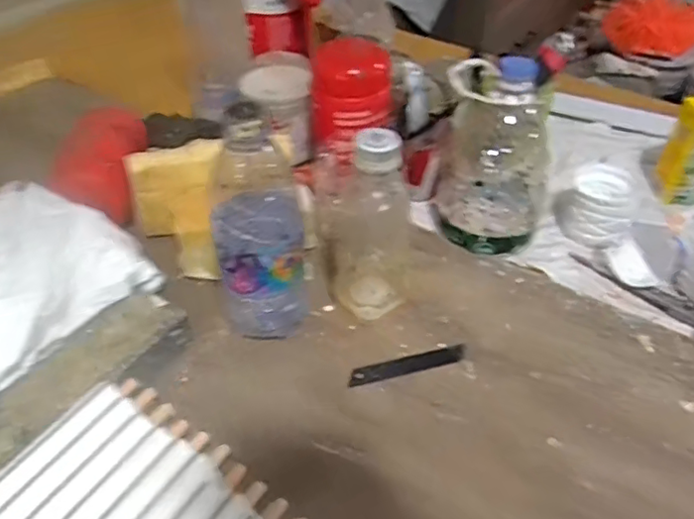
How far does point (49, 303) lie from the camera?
434 millimetres

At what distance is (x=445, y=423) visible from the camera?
43.6 centimetres

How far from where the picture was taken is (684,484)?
15.93 inches

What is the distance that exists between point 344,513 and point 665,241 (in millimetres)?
367

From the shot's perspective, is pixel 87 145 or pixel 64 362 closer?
pixel 64 362

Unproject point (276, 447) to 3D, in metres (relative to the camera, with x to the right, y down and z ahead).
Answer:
(-0.050, 0.132, 0.420)

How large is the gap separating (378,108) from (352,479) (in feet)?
1.175

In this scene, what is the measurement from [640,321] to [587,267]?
75 mm

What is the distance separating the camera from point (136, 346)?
0.440 metres

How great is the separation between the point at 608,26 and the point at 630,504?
185.4 cm

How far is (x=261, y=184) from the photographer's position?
402 millimetres

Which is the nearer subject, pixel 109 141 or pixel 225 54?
pixel 109 141

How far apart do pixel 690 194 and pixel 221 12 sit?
20.69 inches

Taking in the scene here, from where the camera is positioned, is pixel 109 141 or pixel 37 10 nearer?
pixel 109 141

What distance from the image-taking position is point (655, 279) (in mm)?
537

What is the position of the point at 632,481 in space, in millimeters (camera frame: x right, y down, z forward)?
(194, 151, 406)

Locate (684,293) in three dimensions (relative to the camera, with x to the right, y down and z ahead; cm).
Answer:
(30.2, 3.1, 53.5)

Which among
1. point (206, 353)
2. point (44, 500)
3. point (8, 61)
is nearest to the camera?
point (44, 500)

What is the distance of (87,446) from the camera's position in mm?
381

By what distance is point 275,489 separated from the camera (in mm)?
396

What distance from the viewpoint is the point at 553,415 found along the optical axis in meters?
0.443

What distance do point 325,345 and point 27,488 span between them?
0.229 metres

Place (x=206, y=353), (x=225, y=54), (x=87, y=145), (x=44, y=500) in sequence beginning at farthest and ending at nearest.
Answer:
(x=225, y=54), (x=87, y=145), (x=206, y=353), (x=44, y=500)
